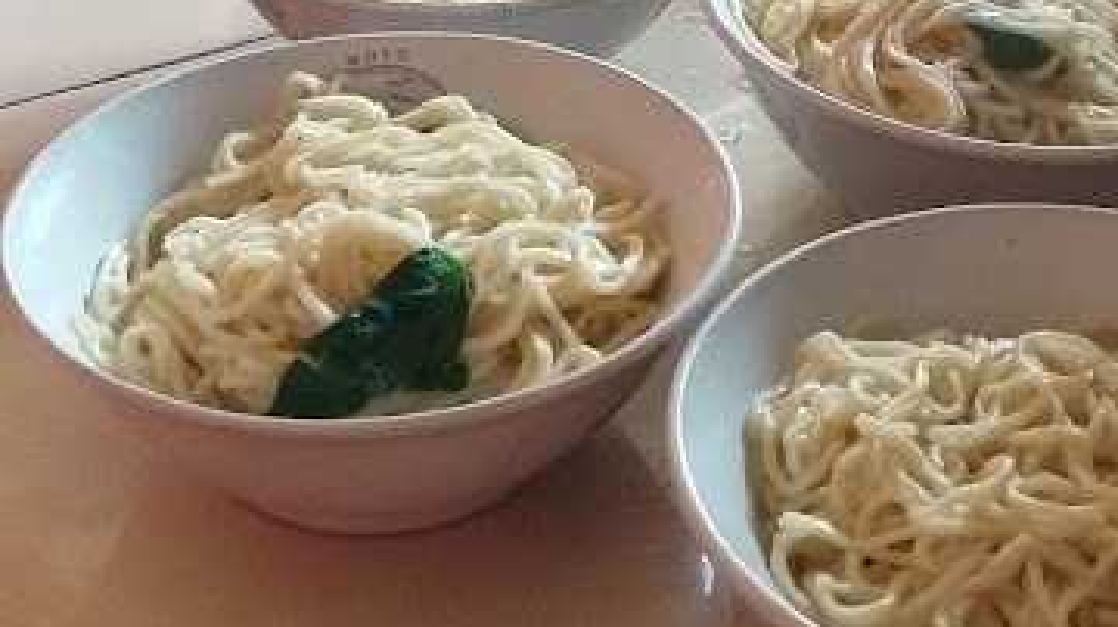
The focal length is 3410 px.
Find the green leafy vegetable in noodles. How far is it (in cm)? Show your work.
Pixel: (386, 342)
Endpoints: (281, 414), (467, 284)
Size in pixels = sqrt((467 - 281)**2 + (414 - 284)**2) = 227 px
Real size ~ 5.4 cm
Distance = focal length * real size / size in pixels = 3410 * 5.4 / 227 = 81.1 cm
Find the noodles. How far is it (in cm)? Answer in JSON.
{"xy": [1063, 523], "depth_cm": 76.6}
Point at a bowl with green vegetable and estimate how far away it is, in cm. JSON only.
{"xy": [1004, 35], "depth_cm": 92.0}
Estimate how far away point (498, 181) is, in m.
0.86
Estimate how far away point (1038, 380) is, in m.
0.81
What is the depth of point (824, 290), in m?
0.82
